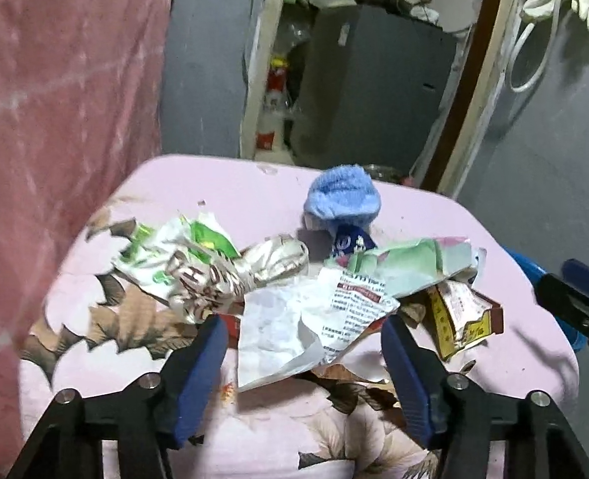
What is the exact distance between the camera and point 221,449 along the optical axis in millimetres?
111

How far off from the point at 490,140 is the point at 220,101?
885 mm

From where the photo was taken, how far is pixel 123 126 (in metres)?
0.348

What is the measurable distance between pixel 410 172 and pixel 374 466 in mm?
1339

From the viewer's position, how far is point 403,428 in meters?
0.132

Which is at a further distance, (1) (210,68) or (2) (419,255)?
(1) (210,68)

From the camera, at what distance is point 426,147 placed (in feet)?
4.126

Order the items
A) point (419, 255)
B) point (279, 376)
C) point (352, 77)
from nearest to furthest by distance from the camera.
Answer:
point (279, 376) < point (419, 255) < point (352, 77)

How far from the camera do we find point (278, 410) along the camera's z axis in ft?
0.442

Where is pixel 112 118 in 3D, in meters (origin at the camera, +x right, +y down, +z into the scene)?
(-0.224, -0.148, 0.305)

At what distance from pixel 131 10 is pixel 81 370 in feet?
1.344

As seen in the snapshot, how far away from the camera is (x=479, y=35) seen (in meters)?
0.730

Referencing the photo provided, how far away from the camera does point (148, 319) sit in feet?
0.532

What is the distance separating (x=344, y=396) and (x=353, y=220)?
0.445 ft

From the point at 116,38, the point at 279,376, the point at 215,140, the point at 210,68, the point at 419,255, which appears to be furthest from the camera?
the point at 215,140

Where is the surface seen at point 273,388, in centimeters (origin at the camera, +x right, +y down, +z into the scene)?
(-1.1, 7.7, 14.6)

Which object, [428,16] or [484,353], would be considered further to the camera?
[428,16]

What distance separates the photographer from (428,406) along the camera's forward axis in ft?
0.212

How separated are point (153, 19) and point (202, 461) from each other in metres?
0.570

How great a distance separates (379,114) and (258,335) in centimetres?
122.4

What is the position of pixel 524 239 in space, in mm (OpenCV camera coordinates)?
(740, 0, 783)

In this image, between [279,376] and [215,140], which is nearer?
[279,376]

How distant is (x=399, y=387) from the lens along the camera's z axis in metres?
0.087
